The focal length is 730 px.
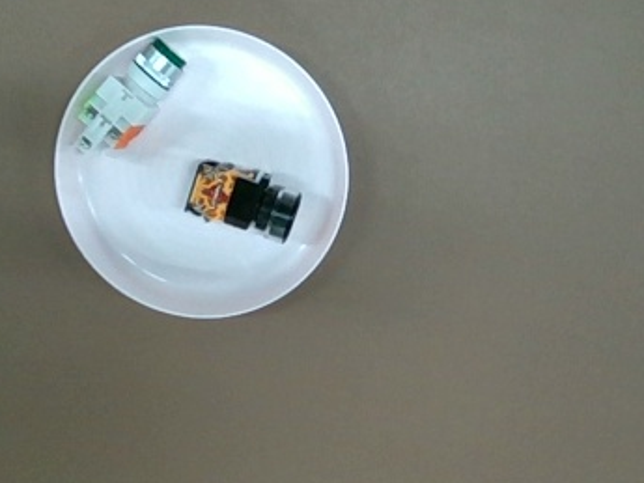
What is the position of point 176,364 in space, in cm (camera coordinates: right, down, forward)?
(-10.1, 8.5, 49.6)

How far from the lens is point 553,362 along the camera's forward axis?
1.641 ft

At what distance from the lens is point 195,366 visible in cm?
49.7

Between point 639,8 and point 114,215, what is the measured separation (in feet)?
1.177

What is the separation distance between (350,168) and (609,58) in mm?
179

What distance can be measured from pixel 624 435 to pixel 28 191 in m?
0.444

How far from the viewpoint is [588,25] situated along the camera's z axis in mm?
455

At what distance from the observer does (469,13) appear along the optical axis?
45.3 cm

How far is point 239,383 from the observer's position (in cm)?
50.0

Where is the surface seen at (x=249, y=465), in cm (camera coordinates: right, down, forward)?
(-5.2, 16.0, 51.2)

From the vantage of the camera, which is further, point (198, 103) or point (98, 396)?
point (98, 396)

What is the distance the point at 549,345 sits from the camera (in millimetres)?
498

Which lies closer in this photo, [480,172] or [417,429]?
[480,172]

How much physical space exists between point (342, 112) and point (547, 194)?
0.146 metres

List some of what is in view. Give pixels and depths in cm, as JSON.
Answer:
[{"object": "orange switch", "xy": [236, 202], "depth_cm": 44.2}, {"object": "white-and-green component", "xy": [118, 101], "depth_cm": 42.5}]

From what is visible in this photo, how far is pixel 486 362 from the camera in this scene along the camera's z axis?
49.9 cm

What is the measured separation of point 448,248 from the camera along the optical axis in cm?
48.3

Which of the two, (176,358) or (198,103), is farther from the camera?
(176,358)
